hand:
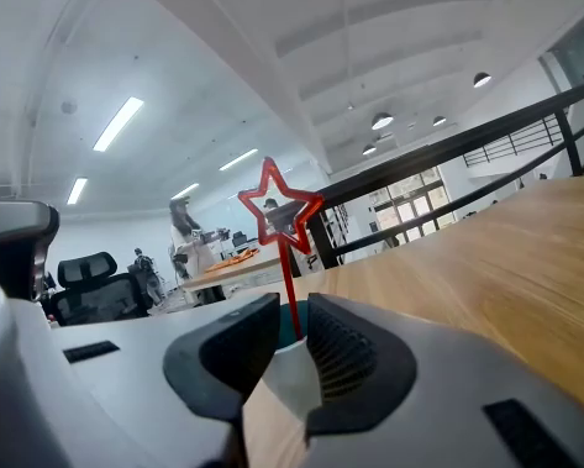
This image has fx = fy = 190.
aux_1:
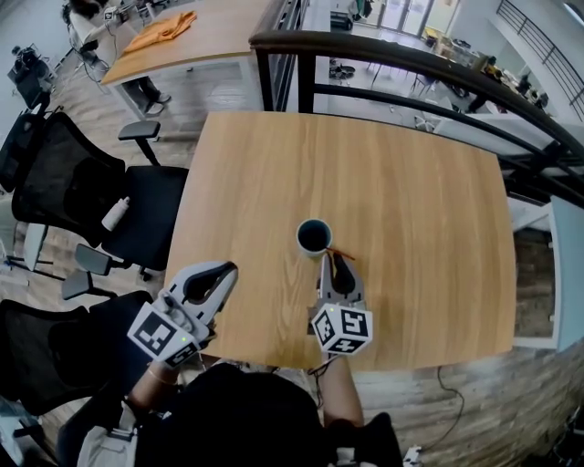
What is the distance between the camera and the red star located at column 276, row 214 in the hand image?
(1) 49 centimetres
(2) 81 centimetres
2

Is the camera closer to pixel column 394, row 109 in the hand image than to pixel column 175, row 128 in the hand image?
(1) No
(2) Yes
1

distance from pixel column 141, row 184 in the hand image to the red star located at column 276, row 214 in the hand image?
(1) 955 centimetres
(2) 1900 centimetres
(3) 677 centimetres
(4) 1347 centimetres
3

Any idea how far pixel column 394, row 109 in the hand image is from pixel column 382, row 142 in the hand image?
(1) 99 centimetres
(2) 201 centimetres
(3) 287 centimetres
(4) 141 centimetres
4

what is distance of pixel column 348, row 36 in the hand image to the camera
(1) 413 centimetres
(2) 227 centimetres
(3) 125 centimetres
2

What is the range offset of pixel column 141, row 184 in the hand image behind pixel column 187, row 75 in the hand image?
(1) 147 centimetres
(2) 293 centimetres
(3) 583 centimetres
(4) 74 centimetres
2

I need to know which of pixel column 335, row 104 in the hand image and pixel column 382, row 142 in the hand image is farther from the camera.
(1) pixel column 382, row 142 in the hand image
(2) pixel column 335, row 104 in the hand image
1

